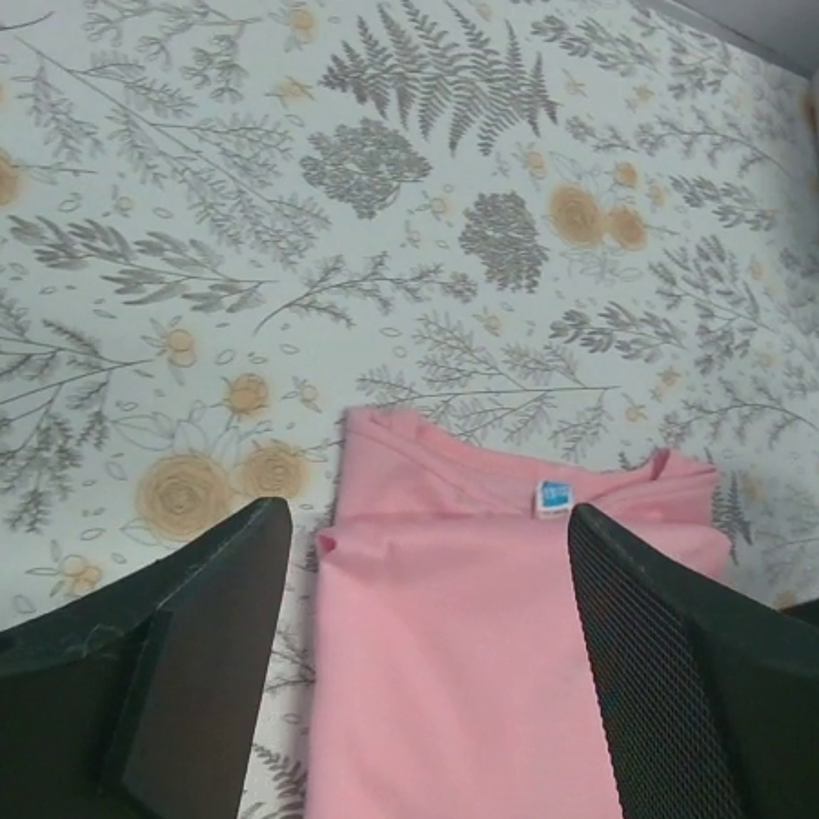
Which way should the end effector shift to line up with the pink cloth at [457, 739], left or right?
My answer: right.
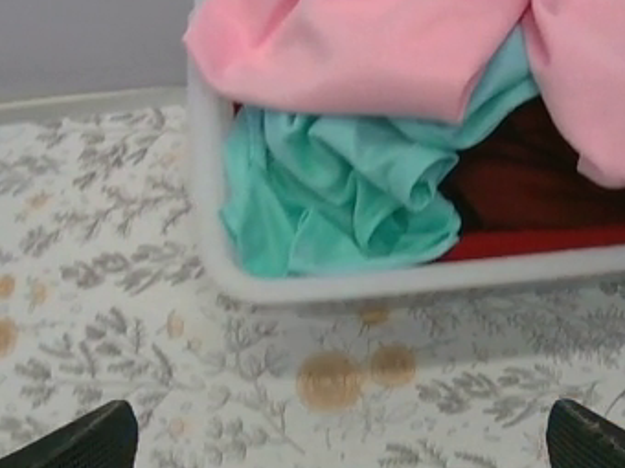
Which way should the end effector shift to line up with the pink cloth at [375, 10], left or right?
My answer: right.
